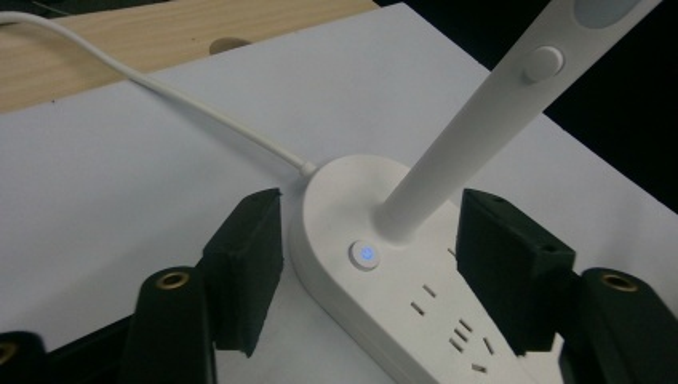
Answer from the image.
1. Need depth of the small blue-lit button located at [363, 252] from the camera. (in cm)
17.3 cm.
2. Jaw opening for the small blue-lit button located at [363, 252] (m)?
0.015 m wide.
